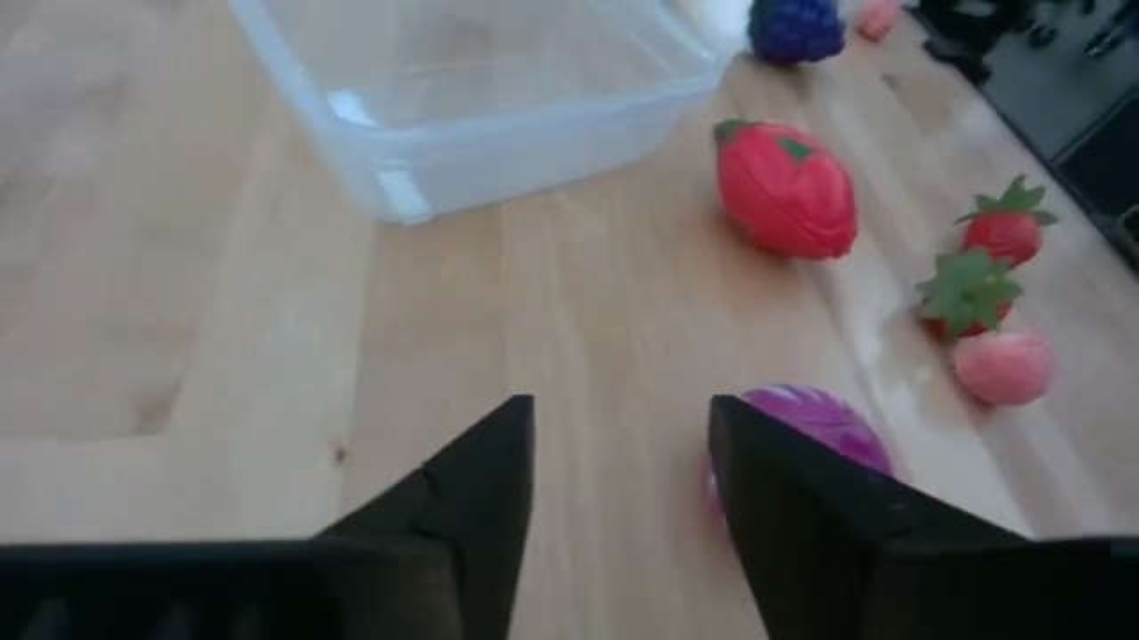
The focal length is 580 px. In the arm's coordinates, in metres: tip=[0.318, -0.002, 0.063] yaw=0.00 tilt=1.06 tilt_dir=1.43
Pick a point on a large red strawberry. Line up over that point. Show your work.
Large red strawberry: pixel (1006, 221)
Where the gripper would land: (547, 550)
Error right in the picture ≈ 0.216 m
Error up in the picture ≈ 0.164 m
Picture right, in the arm's axes = (cos(yaw), sin(yaw)) = (cos(0.00), sin(0.00)) = (1.000, 0.000)
Picture up, in the arm's axes = (-sin(yaw), cos(yaw)) = (0.000, 1.000)
Move = error right × picture right + error up × picture up = 0.216 × (1.000, 0.000) + 0.164 × (0.000, 1.000) = (0.216, 0.164) m
New position = tip + move = (0.318, -0.002) + (0.216, 0.164) = (0.534, 0.162) m
Length of the move = √(0.216² + 0.164²) = 0.271 m
Lined up before the move (within 0.02 m)? 0.271 ≥ 0.02, so no
